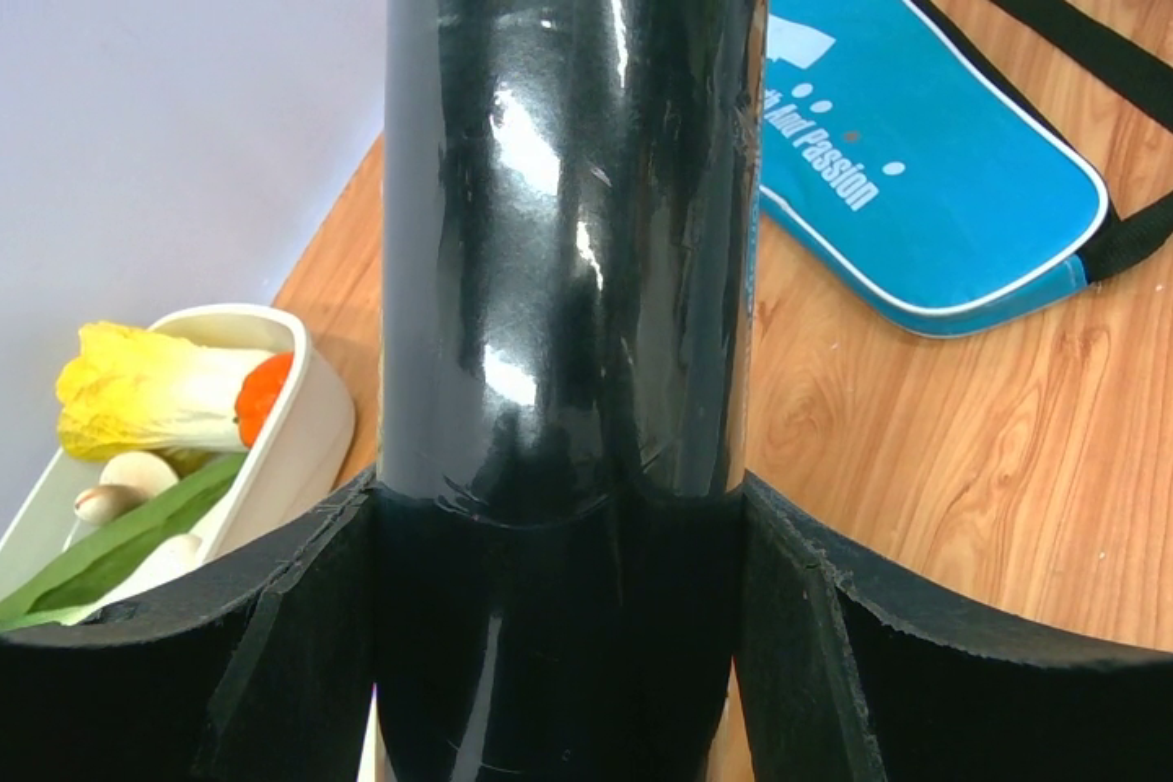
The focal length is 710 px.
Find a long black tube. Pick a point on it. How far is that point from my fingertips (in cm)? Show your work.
Where the fingertips would meet: pixel (560, 481), depth ≈ 14.9 cm
Long black tube: pixel (575, 105), depth ≈ 9.4 cm
Ahead = object depth − fingertip depth = 9.4 − 14.9 = -5.5 cm
Right of the fingertips ≈ 0.3 cm
Down from the fingertips ≈ -5.7 cm
Distance = √(ahead² + right² + down²) = √((-5.5)² + 0.3² + (-5.7)²) = 7.9 cm
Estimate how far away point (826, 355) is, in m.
0.351
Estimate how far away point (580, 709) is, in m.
0.109
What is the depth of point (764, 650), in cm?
11.9
